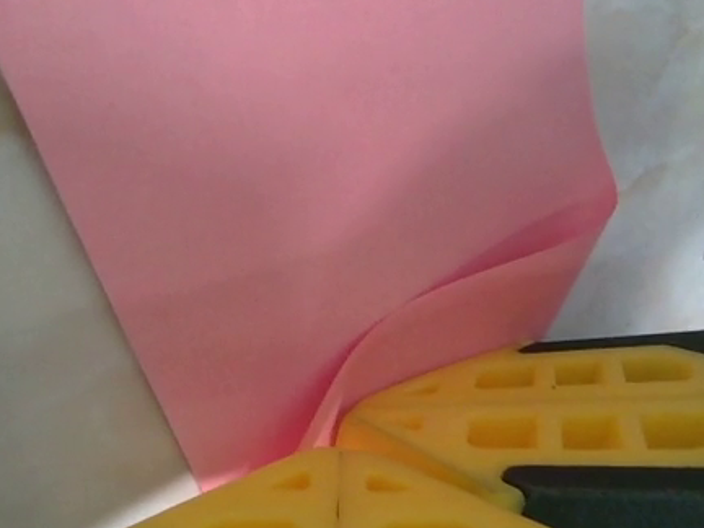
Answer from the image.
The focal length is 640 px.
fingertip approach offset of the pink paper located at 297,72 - 0.020 m.
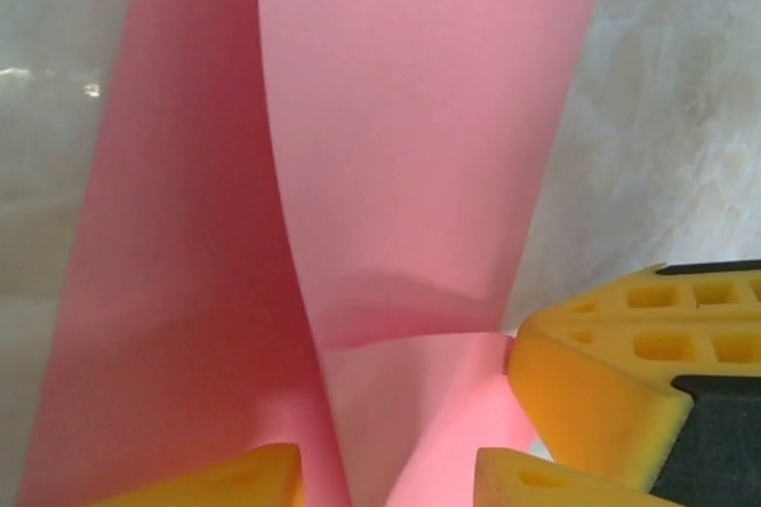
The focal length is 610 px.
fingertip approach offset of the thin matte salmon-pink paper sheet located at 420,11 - 0.039 m.
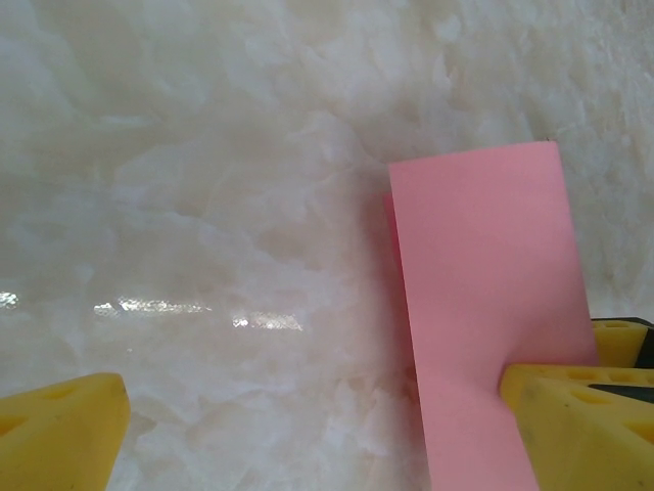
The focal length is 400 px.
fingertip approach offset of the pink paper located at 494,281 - 0.068 m.
